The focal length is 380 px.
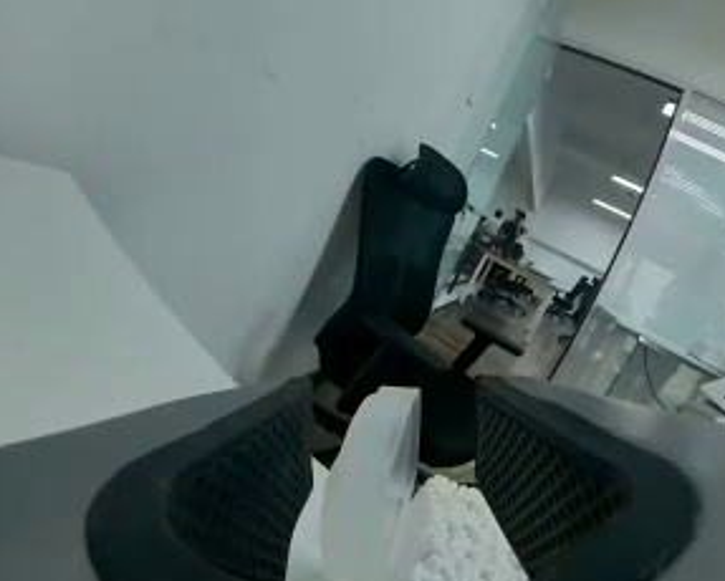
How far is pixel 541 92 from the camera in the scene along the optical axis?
2.109 metres

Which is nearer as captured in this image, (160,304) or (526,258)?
(160,304)

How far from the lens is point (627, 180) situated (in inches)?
81.29

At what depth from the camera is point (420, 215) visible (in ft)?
4.055

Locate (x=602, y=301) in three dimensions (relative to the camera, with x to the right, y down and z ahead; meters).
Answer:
(1.471, 0.128, 2.135)

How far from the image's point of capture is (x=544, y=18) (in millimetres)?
1557

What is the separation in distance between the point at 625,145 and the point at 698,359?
149.0cm

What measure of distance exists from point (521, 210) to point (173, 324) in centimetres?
261.4

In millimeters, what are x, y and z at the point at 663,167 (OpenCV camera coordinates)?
(1831, -659, 1829)

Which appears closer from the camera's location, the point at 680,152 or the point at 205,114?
the point at 205,114

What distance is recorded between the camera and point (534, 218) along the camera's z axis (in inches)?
97.70

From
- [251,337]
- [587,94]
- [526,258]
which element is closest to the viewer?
[251,337]

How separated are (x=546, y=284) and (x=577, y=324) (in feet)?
1.480

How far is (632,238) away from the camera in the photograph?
1989 millimetres

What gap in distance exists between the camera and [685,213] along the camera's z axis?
183.0 centimetres

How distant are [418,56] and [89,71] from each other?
845 mm

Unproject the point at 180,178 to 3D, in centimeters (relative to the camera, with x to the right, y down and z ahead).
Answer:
(-31.1, -17.8, 59.8)

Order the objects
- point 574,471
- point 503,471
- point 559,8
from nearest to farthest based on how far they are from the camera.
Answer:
point 574,471
point 503,471
point 559,8

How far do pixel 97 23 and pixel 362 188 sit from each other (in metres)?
0.827

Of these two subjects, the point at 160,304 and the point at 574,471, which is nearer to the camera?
the point at 574,471

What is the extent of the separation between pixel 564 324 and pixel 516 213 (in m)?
0.846

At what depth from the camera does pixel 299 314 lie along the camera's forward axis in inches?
48.25

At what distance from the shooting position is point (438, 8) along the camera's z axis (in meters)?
0.858
